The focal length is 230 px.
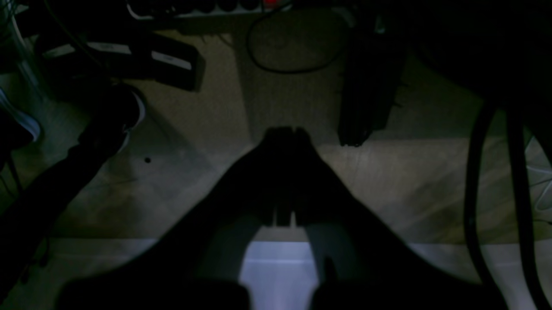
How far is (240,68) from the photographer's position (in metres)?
0.25

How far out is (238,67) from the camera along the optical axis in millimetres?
254
